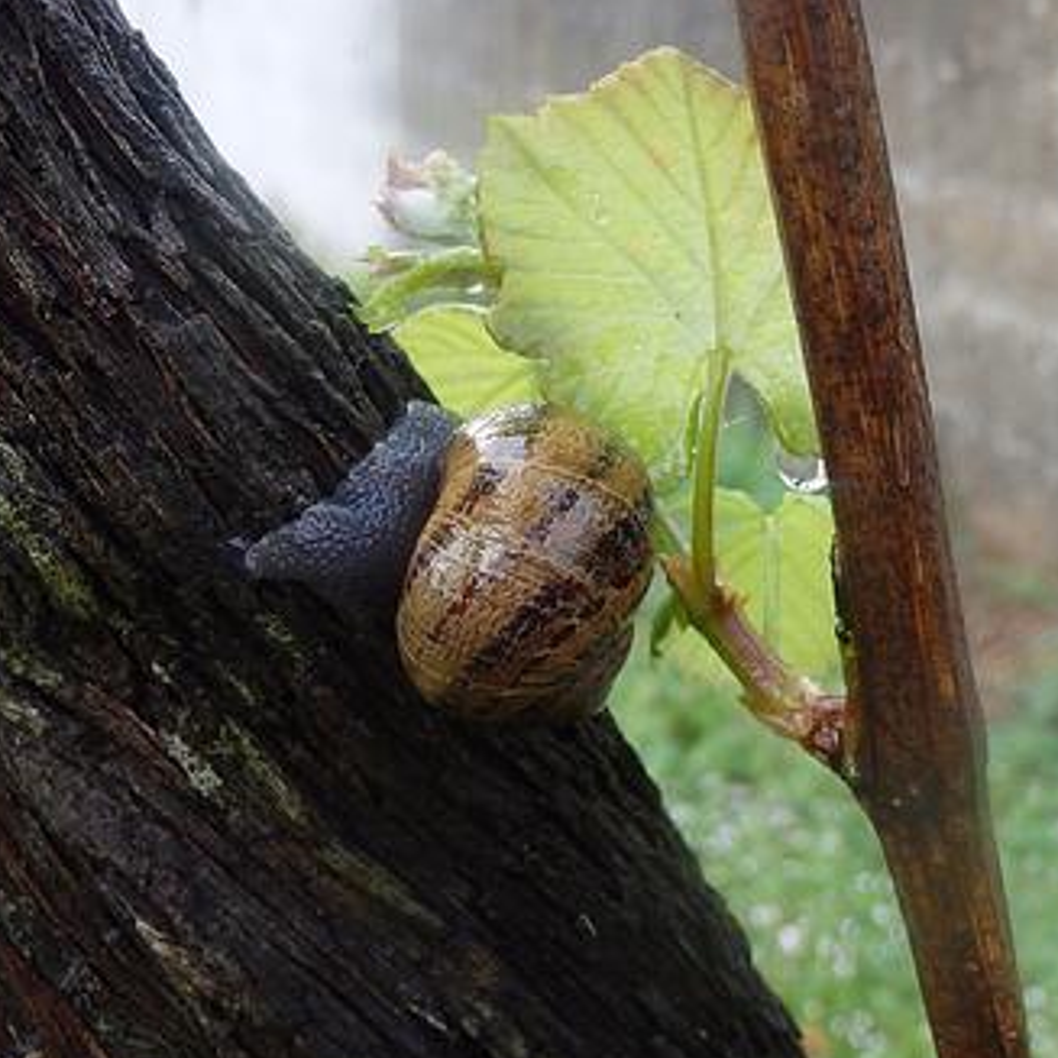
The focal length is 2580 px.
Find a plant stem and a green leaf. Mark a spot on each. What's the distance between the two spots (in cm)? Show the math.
Plant stem: at (752, 658), depth: about 24.6 cm
Green leaf: at (642, 253), depth: about 25.1 cm
Offset across the image: about 4.0 cm
Depth offset = 25.1 - 24.6 = 0.5 cm
Distance = sqrt(offset across the image^2 + depth offset^2) = sqrt(4.0^2 + 0.5^2) = 4.0 cm
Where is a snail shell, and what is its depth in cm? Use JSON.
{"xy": [525, 567], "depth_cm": 25.6}
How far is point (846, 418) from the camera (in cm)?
21.4
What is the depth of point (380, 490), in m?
0.267
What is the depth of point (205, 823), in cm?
25.5
